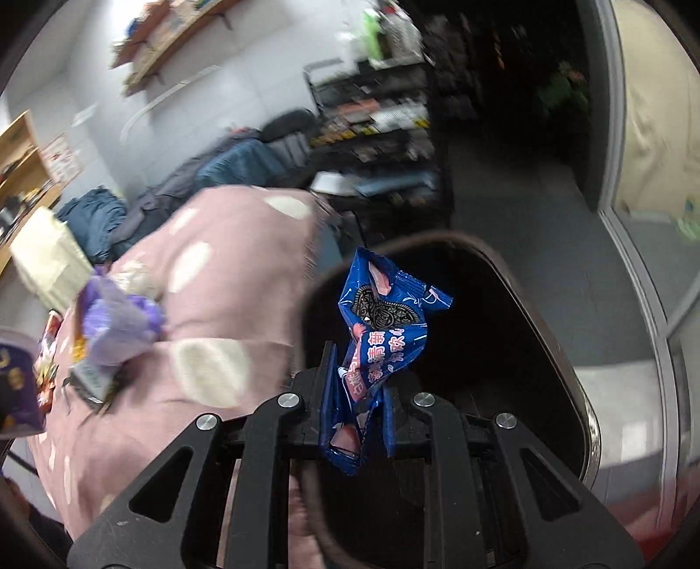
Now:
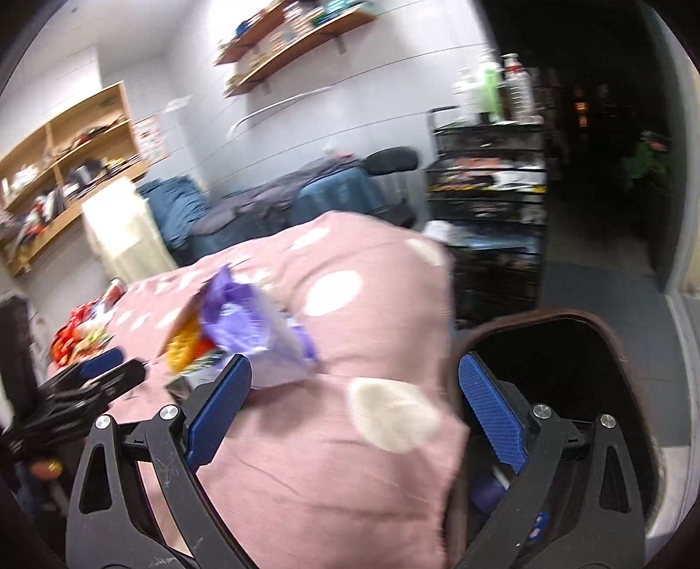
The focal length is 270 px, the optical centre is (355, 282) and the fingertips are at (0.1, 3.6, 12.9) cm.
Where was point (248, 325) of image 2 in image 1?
[103, 312]
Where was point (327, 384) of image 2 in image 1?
[162, 351]
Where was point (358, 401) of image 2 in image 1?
[180, 361]
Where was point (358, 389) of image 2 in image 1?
[180, 350]
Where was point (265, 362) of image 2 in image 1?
[111, 341]
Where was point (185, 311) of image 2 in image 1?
[77, 316]
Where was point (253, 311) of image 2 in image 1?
[107, 300]
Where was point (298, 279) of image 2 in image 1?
[167, 262]
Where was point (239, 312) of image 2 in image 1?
[100, 304]
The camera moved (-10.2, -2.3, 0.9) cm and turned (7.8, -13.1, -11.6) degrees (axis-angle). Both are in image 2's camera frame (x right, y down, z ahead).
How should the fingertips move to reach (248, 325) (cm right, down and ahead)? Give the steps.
Same point in image 1: (103, 312)
Lens distortion: too large to triangulate
Estimated depth ≈ 18.7 cm
Right of the camera ≈ -7.9 cm
Down from the camera ≈ 3.1 cm
Offset = (right, down, depth) - fingertips = (-7.9, 3.1, 18.7) - (0.1, 3.6, 12.9) = (-8.0, -0.5, 5.8) cm
Between the fingers? no
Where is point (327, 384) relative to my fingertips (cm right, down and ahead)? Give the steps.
Same point in image 1: (162, 351)
Lens distortion: too large to triangulate
Estimated depth ≈ 18.7 cm
Right of the camera ≈ -2.0 cm
Down from the camera ≈ 7.5 cm
Offset = (right, down, depth) - fingertips = (-2.0, 7.5, 18.7) - (0.1, 3.6, 12.9) = (-2.1, 3.9, 5.8) cm
Between the fingers? no
